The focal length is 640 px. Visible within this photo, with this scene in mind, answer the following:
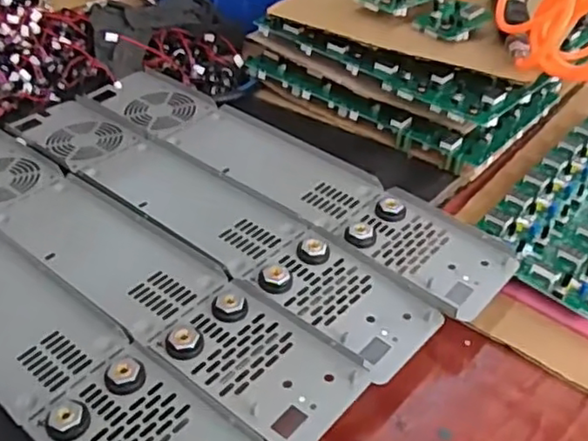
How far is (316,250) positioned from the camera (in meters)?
0.591

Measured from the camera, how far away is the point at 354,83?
760mm

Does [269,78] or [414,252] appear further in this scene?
[269,78]

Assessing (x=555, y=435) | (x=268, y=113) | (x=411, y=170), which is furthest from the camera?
(x=268, y=113)

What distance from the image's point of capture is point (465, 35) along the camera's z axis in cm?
73.9

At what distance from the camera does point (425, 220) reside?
0.641m

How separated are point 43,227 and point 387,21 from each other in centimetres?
45.8

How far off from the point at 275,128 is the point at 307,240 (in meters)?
0.228

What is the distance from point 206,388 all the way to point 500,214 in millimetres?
374

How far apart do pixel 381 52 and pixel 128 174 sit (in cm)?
32.1

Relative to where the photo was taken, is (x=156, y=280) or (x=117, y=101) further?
(x=117, y=101)

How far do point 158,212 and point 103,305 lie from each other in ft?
0.440

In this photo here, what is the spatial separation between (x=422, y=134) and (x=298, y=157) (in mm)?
142

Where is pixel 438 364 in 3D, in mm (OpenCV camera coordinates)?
(123, 123, 557)

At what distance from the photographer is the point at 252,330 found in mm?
524

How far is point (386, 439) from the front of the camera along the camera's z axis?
0.500 m

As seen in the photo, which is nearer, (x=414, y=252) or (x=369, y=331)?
(x=369, y=331)

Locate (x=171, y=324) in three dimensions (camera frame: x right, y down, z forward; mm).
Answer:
(-101, 85, 524)

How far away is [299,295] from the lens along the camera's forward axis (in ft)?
1.831

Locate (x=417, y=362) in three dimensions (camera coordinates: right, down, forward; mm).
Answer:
(106, 122, 556)

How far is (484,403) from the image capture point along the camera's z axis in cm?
52.8

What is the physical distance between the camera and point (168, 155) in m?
0.722

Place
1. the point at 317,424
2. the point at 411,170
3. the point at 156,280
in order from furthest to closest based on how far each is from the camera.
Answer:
the point at 411,170 → the point at 156,280 → the point at 317,424
